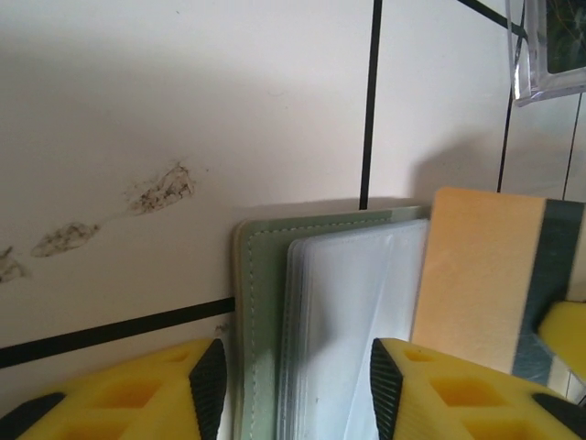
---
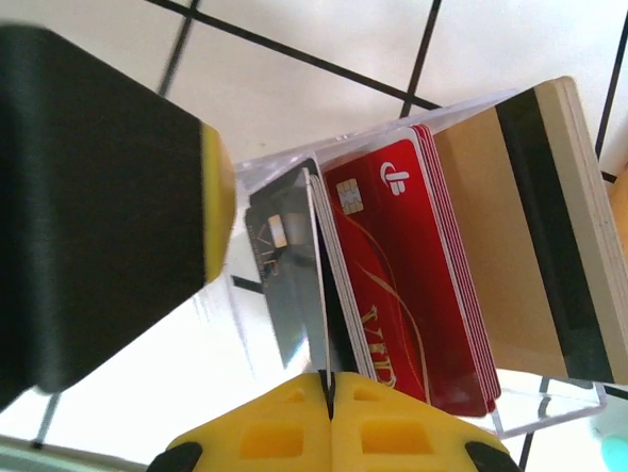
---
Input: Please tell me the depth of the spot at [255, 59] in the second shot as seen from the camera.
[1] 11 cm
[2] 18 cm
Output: 2
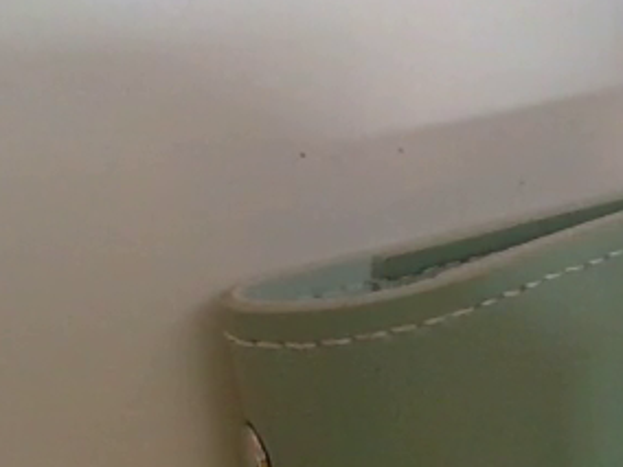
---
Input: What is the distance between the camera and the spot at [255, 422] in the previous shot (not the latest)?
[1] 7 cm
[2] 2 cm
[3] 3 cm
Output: 1
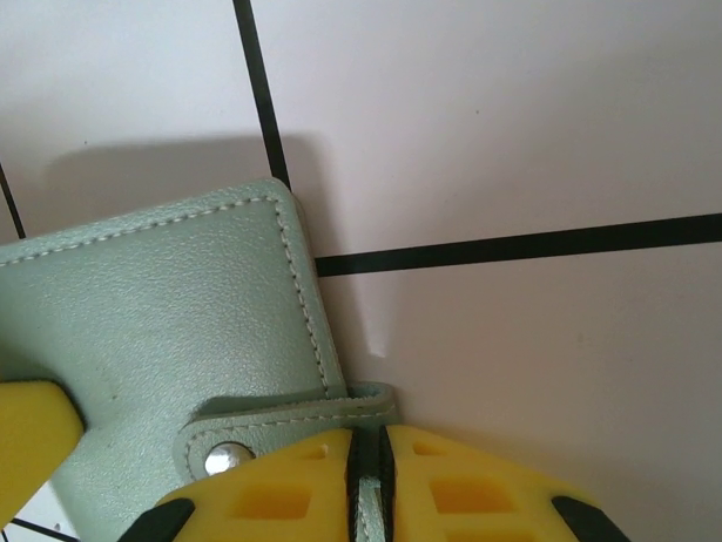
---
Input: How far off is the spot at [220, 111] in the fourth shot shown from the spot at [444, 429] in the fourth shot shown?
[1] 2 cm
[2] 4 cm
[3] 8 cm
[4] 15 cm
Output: 3
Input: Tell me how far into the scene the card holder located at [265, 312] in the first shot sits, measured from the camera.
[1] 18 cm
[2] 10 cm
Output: 2
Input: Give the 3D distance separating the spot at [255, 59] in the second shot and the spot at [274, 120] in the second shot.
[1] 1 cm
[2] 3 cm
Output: 2
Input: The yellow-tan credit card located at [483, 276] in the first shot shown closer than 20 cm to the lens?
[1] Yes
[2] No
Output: 1
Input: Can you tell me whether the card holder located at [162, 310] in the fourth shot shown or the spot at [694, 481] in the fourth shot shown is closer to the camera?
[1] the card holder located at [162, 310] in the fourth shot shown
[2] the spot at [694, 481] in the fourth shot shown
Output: 2
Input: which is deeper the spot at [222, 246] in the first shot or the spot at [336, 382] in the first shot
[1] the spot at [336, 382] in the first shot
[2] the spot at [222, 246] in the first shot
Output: 1
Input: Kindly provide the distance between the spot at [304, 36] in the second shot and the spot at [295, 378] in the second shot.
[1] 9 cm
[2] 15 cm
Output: 2
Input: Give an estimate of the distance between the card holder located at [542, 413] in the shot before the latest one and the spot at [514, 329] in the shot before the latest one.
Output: 1 cm.
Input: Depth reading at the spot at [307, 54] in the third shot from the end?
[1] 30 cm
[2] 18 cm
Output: 2
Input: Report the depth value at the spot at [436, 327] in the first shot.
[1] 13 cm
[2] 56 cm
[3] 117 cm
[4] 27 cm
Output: 1
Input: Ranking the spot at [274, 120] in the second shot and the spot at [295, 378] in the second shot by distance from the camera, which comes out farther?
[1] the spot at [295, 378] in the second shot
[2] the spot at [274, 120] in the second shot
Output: 2
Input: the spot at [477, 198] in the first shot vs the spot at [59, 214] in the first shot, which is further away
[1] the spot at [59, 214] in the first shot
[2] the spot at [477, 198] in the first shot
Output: 2
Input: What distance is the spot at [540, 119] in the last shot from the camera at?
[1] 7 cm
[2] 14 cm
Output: 1
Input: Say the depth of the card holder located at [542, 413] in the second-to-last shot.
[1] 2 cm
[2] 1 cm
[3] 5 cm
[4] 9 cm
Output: 4
